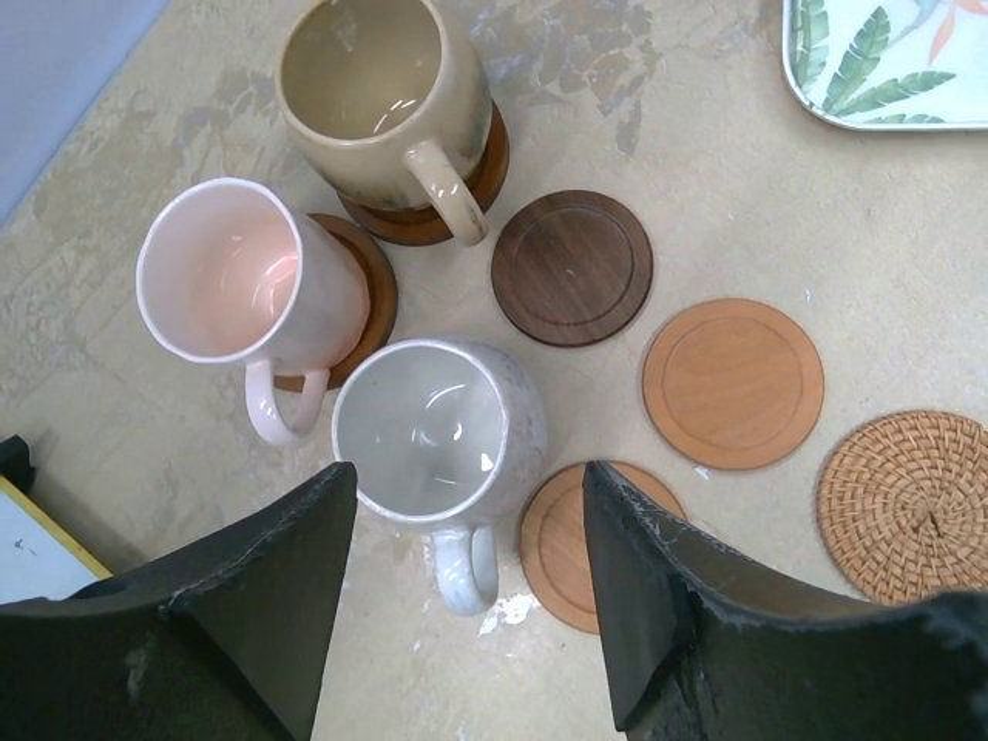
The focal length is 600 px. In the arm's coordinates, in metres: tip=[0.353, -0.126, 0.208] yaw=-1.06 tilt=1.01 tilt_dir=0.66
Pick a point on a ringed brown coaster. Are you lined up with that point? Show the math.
Ringed brown coaster: pixel (903, 485)
Going straight down, the gripper lands at: (560, 476)
Offset right in the image ≈ 0.168 m
Offset up in the image ≈ -0.005 m
Image right, in the arm's axes = (cos(yaw), sin(yaw)) = (cos(-1.06), sin(-1.06)) = (0.489, -0.872)
Image up, in the arm's axes = (-sin(yaw), cos(yaw)) = (0.872, 0.489)
Move = offset right * image right + offset up * image up = 0.168 * (0.489, -0.872) + (-0.005) * (0.872, 0.489) = (0.078, -0.149) m
Target = tip + move = (0.353, -0.126) + (0.078, -0.149) = (0.431, -0.275) m
Distance to move = sqrt(0.078^2 + (-0.149)^2) = 0.168 m
Lined up (within 0.02 m)? 0.168 >= 0.02, so no
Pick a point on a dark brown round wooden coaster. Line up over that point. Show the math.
Dark brown round wooden coaster: pixel (571, 266)
Going straight down, the gripper lands at: (560, 476)
Offset right in the image ≈ 0.008 m
Offset up in the image ≈ 0.115 m
Image right, in the arm's axes = (cos(yaw), sin(yaw)) = (cos(-1.06), sin(-1.06)) = (0.489, -0.872)
Image up, in the arm's axes = (-sin(yaw), cos(yaw)) = (0.872, 0.489)
Move = offset right * image right + offset up * image up = 0.008 * (0.489, -0.872) + 0.115 * (0.872, 0.489) = (0.104, 0.049) m
Target = tip + move = (0.353, -0.126) + (0.104, 0.049) = (0.457, -0.077) m
Distance to move = sqrt(0.104^2 + 0.049^2) = 0.115 m
Already lined up (within 0.02 m)? 0.115 >= 0.02, so no
